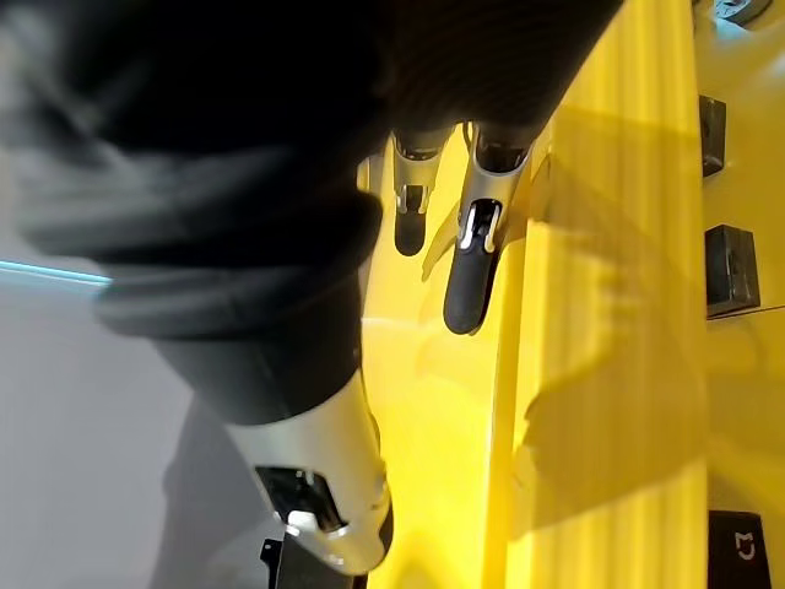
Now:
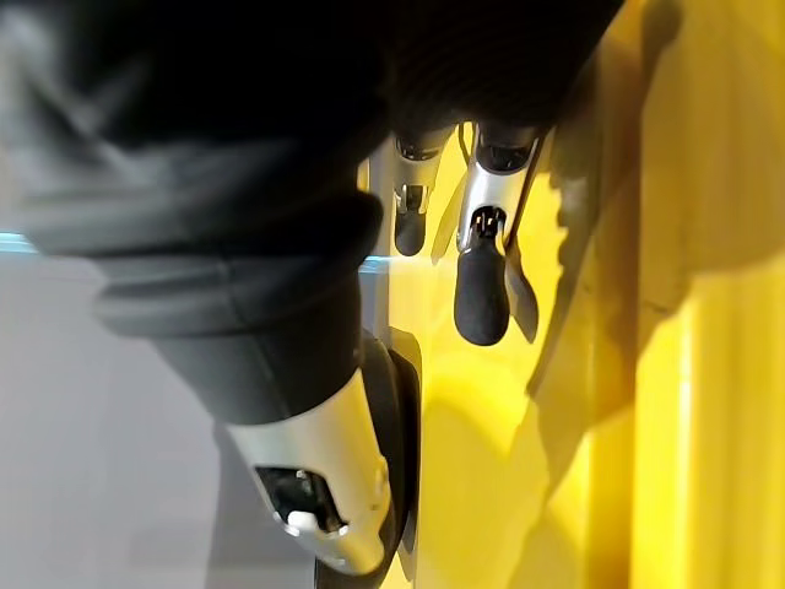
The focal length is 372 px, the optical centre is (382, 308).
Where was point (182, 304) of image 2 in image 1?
on the gripper
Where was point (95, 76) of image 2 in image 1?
on the gripper
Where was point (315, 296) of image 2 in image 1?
on the gripper
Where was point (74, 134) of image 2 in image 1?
on the gripper
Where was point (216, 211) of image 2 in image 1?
on the gripper
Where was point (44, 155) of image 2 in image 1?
on the gripper
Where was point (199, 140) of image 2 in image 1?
on the gripper
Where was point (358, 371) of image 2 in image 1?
on the gripper
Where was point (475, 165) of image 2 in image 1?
on the gripper
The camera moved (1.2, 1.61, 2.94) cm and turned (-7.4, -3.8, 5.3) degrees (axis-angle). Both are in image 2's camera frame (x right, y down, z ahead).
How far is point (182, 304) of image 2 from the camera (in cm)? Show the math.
Match in image 1: it moves with the camera, so can't triangulate
Estimated depth ≈ 6.6 cm
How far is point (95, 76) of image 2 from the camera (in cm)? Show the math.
Match in image 1: it moves with the camera, so can't triangulate
Estimated depth ≈ 4.9 cm
